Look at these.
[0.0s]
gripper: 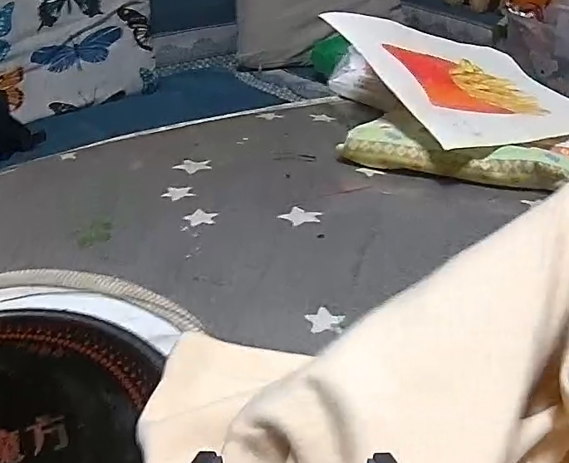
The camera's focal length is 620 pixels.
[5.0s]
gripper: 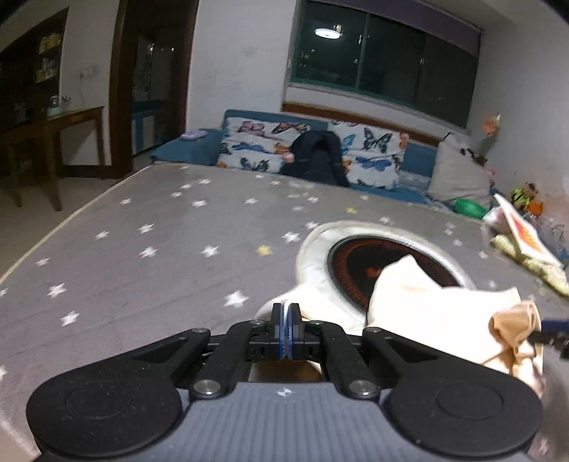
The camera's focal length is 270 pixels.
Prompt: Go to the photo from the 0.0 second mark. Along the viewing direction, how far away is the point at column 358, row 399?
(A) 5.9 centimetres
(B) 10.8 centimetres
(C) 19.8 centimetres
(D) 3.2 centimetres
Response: C

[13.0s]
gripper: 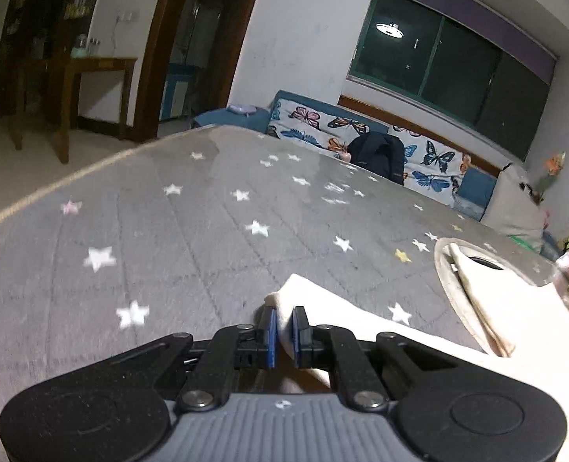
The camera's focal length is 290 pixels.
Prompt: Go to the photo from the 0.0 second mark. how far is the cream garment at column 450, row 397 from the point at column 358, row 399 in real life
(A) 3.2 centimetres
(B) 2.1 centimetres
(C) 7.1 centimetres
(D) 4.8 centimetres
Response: A

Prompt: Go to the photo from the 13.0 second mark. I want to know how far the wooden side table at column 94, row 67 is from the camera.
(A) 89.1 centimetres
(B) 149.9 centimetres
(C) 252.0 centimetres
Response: B

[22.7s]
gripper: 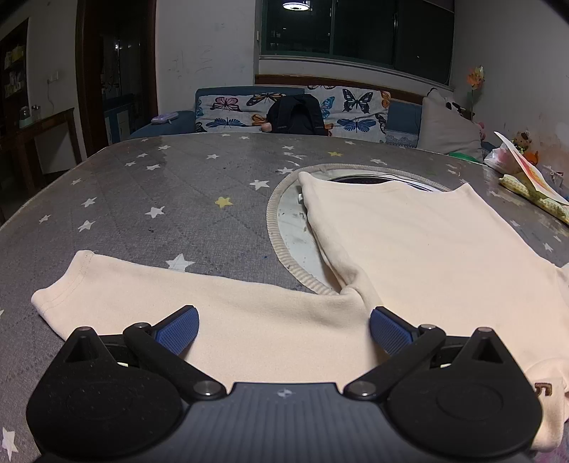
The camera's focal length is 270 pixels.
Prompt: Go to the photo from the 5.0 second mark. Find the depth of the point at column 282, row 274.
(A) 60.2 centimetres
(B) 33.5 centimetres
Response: B

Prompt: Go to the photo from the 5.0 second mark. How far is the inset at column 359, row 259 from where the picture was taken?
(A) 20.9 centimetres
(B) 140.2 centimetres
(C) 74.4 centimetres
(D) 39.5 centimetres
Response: D

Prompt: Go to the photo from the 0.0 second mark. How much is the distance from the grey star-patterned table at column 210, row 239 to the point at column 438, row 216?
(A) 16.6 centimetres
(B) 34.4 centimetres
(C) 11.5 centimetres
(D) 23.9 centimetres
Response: A

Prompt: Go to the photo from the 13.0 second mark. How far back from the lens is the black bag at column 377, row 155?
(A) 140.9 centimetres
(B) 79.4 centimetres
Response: A

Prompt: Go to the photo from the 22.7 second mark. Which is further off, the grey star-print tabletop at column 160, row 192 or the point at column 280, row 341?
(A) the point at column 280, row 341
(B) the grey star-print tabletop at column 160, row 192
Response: B

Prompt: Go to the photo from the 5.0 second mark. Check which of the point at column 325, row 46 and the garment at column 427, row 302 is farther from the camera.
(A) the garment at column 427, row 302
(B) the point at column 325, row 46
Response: B

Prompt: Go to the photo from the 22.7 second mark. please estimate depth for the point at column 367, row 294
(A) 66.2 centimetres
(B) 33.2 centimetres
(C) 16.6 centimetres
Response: C

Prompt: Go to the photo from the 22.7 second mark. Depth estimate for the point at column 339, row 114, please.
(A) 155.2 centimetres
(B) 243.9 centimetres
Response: A

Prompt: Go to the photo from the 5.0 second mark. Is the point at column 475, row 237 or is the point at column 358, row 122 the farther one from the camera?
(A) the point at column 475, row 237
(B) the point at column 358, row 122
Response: B

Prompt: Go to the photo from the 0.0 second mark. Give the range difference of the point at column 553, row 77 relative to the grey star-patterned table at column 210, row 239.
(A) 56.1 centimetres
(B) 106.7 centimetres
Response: B

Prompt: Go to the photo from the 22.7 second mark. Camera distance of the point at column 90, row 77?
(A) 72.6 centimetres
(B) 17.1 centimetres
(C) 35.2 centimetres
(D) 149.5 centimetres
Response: D

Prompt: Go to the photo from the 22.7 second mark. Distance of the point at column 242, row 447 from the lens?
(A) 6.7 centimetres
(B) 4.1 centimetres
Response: B

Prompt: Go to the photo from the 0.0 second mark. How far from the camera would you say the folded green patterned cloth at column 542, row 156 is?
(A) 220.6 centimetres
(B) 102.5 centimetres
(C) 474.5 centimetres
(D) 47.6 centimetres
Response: D

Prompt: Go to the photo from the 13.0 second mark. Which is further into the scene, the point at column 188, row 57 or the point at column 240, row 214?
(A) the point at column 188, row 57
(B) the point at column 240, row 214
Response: A

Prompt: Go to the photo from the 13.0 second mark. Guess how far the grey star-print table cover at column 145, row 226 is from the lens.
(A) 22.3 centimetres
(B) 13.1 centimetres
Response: A

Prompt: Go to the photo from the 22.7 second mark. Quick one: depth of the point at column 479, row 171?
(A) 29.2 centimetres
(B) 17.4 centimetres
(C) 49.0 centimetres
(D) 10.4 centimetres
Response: C

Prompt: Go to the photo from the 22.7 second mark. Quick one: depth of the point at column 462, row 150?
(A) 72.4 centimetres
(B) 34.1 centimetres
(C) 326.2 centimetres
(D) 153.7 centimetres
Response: D

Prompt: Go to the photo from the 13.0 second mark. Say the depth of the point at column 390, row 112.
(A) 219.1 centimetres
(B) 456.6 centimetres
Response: A

